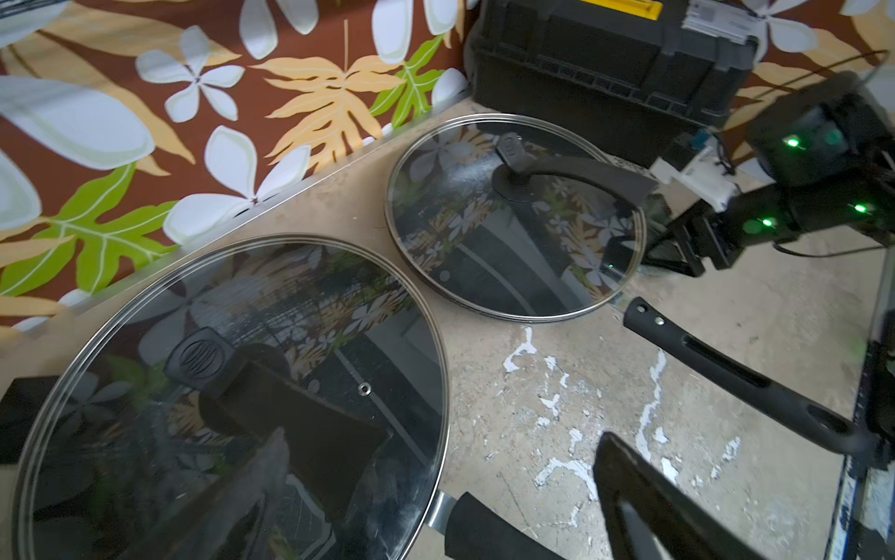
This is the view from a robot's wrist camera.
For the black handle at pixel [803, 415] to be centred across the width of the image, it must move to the left.
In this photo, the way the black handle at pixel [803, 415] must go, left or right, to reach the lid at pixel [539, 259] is left.
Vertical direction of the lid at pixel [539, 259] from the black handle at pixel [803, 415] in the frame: up
